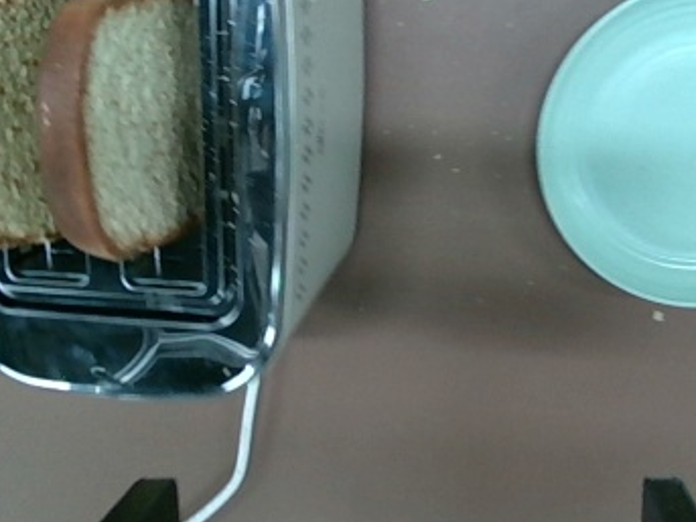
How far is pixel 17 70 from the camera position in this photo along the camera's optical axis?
1.072ft

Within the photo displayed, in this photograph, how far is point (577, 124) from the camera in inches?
17.88

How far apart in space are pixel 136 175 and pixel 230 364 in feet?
0.316

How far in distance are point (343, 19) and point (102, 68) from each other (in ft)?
0.506

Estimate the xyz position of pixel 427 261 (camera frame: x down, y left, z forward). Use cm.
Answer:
(0.0, -5.3, 51.5)

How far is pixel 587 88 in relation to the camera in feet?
1.460

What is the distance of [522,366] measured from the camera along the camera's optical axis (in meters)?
0.525

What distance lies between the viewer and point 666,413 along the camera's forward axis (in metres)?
0.515

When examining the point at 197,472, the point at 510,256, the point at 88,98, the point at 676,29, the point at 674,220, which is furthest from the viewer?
the point at 197,472

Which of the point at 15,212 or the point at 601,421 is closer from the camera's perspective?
the point at 15,212

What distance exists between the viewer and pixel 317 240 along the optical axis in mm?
401

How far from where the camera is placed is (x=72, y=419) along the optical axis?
0.607 meters

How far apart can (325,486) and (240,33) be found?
37.2 centimetres

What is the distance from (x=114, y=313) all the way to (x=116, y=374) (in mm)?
30

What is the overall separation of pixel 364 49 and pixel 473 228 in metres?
0.132

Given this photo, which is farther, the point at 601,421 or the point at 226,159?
the point at 601,421

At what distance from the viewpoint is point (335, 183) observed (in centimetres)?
42.3

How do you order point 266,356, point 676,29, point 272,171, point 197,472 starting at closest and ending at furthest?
1. point 272,171
2. point 266,356
3. point 676,29
4. point 197,472

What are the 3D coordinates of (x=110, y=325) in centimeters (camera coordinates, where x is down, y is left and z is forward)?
(2.7, 10.2, 36.5)

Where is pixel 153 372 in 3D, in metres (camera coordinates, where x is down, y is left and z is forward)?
(0.049, 0.085, 0.370)

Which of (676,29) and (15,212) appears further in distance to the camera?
(676,29)

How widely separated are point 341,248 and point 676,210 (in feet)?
0.680

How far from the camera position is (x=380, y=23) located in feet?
1.549
